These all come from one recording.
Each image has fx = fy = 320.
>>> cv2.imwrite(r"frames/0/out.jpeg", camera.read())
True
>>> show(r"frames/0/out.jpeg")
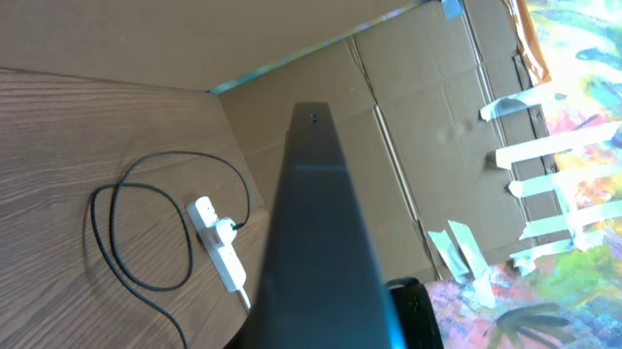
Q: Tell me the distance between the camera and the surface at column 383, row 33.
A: 88.6 centimeters
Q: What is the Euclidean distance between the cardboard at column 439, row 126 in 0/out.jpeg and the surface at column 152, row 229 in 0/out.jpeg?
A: 78.1 centimeters
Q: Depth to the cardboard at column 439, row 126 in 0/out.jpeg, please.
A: 91.4 centimeters
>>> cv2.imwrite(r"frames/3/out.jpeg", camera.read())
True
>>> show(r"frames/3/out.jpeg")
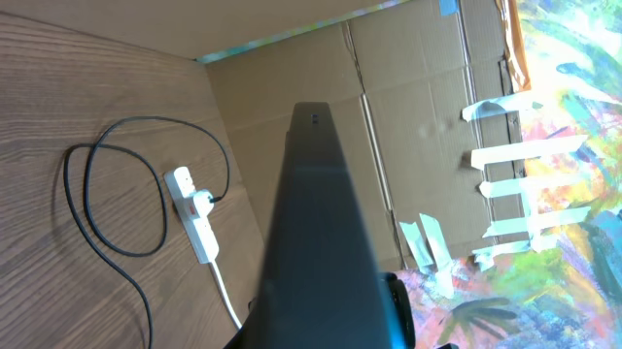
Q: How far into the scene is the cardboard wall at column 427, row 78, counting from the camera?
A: 90.9 centimeters
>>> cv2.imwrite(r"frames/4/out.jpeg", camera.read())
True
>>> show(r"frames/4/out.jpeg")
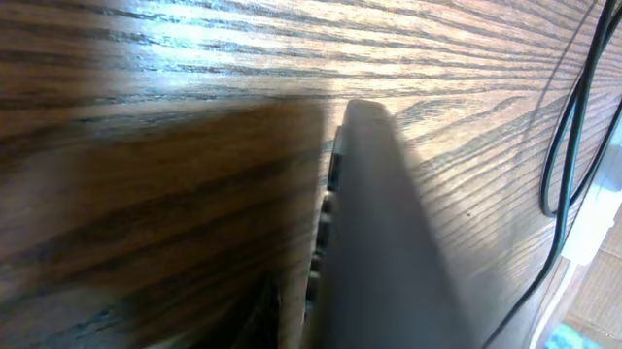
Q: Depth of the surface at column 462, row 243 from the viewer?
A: 18.3 centimeters
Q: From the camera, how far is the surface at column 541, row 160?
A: 21.8 centimeters
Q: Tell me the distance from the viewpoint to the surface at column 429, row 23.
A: 10.0 centimeters
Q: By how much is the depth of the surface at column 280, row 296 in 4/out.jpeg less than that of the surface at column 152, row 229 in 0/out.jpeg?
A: 41.5 centimeters
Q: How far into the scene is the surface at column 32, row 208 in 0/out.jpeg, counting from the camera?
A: 35.4 centimeters
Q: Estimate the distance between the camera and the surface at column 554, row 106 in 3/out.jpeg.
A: 89.5 centimeters
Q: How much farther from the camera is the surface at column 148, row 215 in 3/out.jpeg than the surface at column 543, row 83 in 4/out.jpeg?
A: 37.2 centimeters
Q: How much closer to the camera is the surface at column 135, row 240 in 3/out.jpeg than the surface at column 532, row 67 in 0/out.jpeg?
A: 35.4 centimeters
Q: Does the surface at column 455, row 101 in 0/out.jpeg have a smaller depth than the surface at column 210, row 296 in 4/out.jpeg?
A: no
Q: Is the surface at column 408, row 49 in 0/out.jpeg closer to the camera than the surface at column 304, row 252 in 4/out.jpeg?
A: no
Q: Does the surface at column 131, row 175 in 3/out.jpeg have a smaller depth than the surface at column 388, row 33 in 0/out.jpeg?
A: yes
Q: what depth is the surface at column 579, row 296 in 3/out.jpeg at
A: 101.8 centimeters
